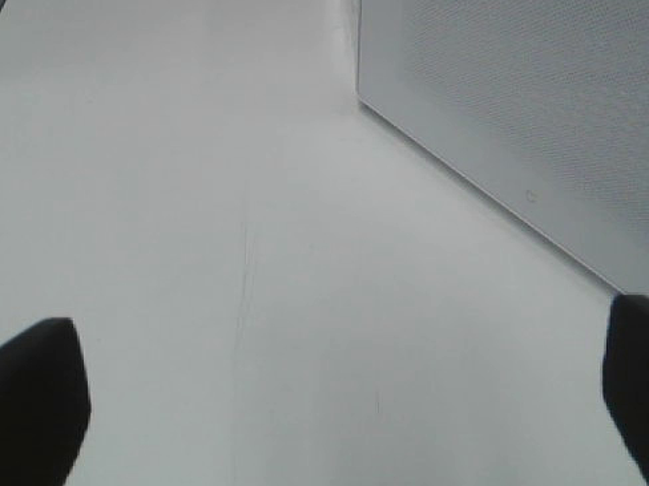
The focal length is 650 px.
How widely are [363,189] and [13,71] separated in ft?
1.119

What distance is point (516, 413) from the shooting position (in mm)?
378

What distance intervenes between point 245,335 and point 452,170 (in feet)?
0.661

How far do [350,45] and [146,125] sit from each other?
19.9 cm

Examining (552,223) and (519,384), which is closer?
(519,384)

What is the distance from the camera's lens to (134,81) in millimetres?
574

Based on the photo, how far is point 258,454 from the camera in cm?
37.0

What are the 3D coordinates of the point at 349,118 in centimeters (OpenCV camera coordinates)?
(2.0, -10.3, 53.6)

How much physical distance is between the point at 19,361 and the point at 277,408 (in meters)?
0.293

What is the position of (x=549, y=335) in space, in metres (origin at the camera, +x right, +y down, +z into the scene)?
(0.139, 0.057, 0.407)

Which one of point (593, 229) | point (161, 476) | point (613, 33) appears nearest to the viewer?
point (613, 33)

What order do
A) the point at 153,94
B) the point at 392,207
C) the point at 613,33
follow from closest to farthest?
the point at 613,33, the point at 392,207, the point at 153,94

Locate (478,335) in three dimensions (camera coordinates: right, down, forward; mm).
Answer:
(95, 57, 409)

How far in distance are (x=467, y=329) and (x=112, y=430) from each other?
0.215 m

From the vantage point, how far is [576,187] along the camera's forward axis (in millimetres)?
398

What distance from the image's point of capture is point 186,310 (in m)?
0.429

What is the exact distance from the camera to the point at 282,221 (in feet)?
1.547

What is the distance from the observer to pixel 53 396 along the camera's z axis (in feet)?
0.368

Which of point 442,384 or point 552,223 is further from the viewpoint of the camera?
point 552,223

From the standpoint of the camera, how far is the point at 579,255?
1.419 feet

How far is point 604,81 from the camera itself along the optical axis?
0.341 m

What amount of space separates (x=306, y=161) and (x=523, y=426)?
0.247 meters

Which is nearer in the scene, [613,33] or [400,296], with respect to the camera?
[613,33]
